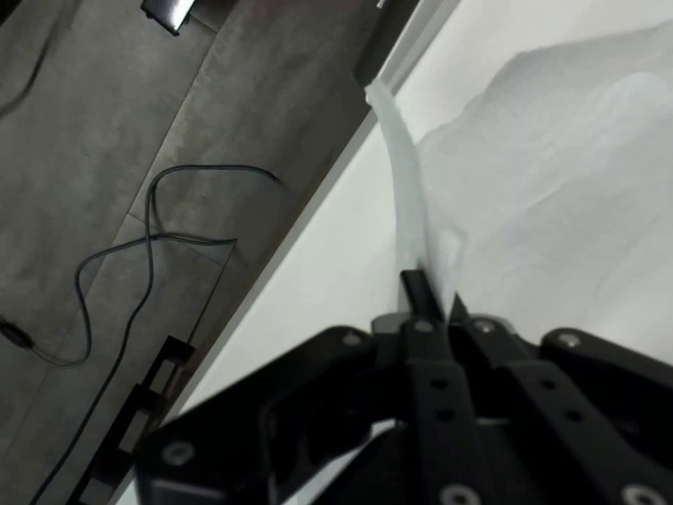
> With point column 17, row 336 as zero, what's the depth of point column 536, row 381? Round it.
-49 inches.
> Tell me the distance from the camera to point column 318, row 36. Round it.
40 inches.
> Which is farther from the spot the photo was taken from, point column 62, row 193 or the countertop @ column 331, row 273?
Point column 62, row 193.
